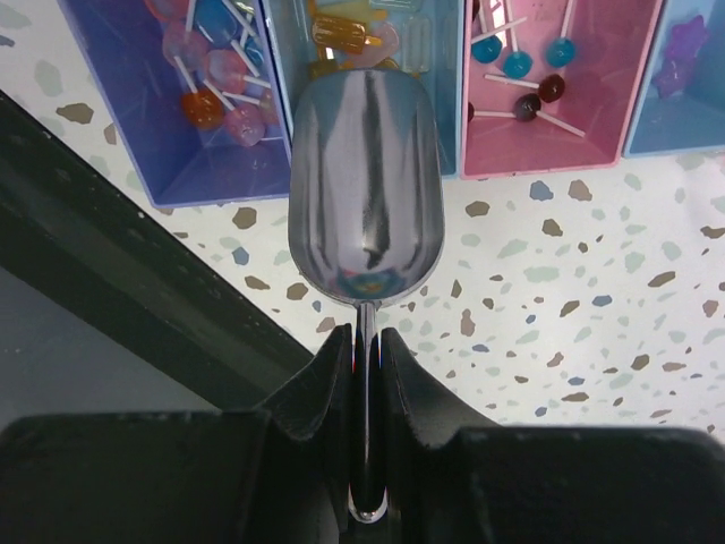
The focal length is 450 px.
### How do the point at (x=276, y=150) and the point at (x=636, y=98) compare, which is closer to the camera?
The point at (x=636, y=98) is closer.

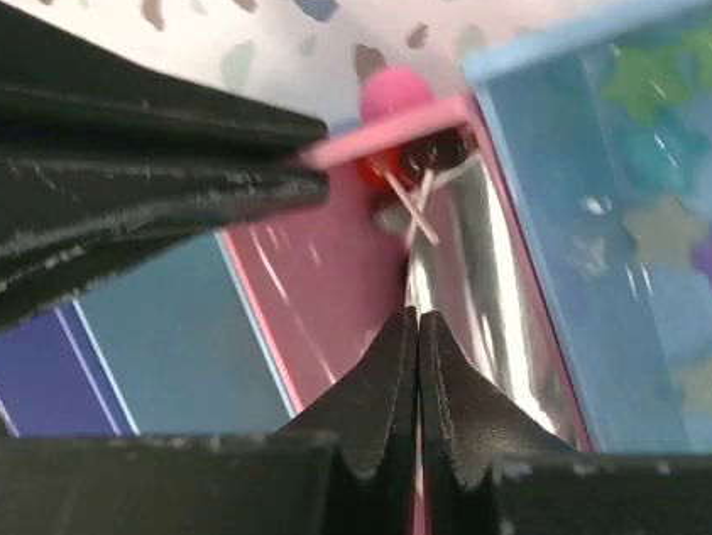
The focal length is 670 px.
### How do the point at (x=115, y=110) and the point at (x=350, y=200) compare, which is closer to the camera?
The point at (x=115, y=110) is closer.

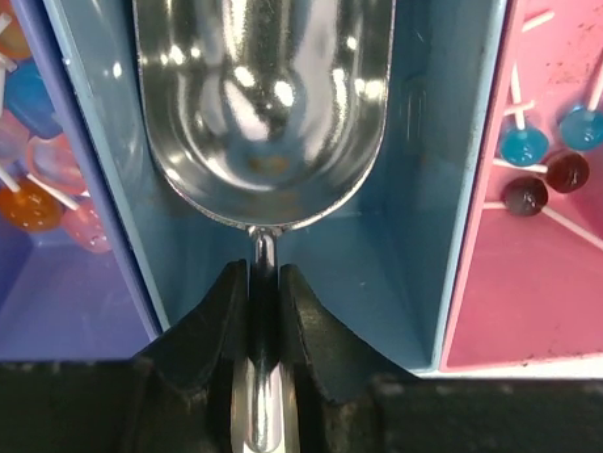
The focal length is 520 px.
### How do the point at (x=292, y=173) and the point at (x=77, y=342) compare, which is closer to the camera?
The point at (x=292, y=173) is closer.

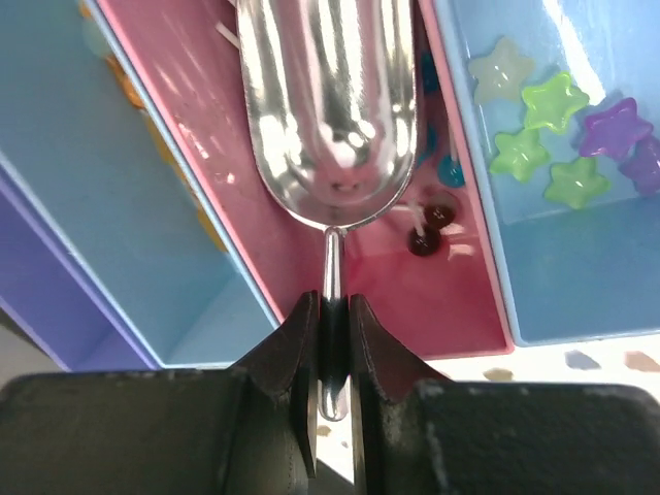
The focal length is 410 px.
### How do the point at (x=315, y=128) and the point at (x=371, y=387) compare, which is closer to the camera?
The point at (x=371, y=387) is closer.

